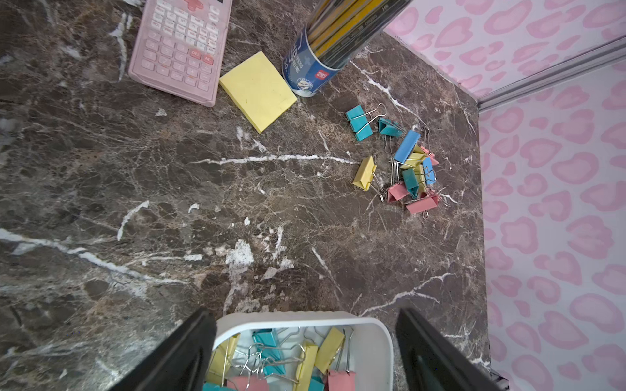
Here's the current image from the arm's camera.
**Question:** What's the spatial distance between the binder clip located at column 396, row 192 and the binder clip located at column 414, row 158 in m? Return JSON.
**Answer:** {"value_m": 0.067}

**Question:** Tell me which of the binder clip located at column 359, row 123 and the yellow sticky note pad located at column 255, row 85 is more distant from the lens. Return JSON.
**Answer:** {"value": "binder clip"}

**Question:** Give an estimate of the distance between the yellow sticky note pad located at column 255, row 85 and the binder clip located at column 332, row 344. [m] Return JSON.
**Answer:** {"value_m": 0.338}

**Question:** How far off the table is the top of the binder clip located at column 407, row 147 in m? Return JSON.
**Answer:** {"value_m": 0.059}

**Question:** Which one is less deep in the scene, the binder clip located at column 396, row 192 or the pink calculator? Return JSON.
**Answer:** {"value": "pink calculator"}

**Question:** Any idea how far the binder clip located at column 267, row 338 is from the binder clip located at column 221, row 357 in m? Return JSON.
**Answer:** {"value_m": 0.050}

